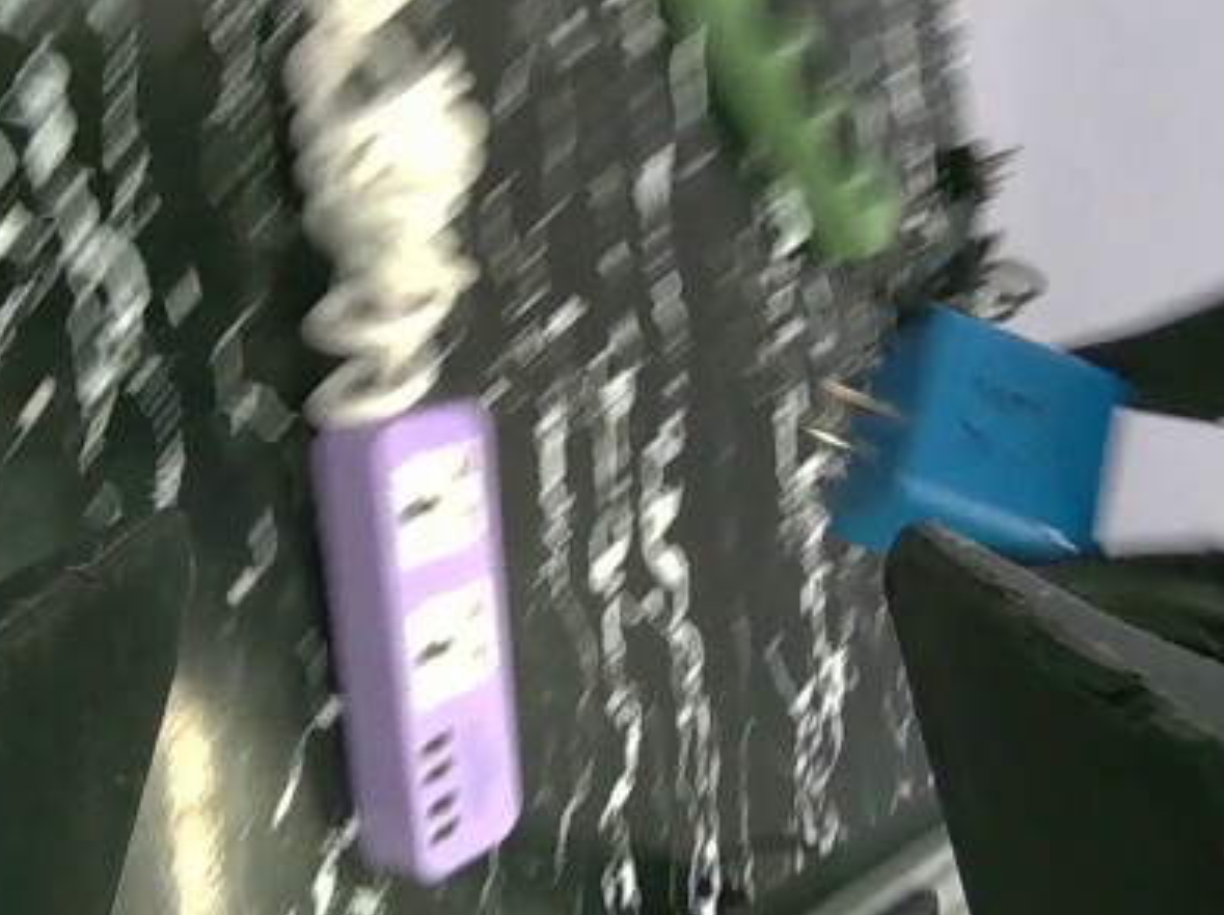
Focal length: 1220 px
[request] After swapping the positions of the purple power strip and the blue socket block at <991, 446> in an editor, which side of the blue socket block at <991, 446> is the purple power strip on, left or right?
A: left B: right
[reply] B: right
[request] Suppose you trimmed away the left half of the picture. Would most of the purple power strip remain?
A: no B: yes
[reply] A: no
